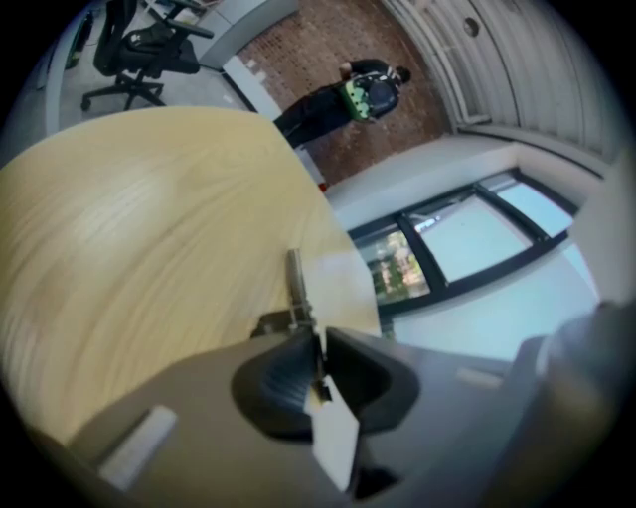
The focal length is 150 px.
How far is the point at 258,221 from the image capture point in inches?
6.02

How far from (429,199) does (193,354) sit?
168.7 cm

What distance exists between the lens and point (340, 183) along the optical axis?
2209 millimetres

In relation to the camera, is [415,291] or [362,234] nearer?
[415,291]

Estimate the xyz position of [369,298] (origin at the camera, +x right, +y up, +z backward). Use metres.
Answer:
(0.156, -0.139, -0.440)

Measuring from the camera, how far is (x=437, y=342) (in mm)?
580

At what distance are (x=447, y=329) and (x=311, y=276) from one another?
0.868 m

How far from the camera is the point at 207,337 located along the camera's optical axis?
0.073 meters

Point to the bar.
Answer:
[294, 283]

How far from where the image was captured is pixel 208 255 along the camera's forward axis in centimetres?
9.4

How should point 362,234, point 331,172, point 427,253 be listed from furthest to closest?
point 331,172, point 362,234, point 427,253

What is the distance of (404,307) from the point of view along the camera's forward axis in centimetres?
71.2

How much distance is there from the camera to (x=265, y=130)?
9.70 inches

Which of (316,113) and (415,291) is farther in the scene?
(316,113)

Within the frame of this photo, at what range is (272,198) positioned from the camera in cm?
19.1

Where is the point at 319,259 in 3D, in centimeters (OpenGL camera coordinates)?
(0.2, -1.0, -24.5)

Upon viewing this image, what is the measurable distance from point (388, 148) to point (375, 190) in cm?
124.0

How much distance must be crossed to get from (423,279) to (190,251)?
1172mm
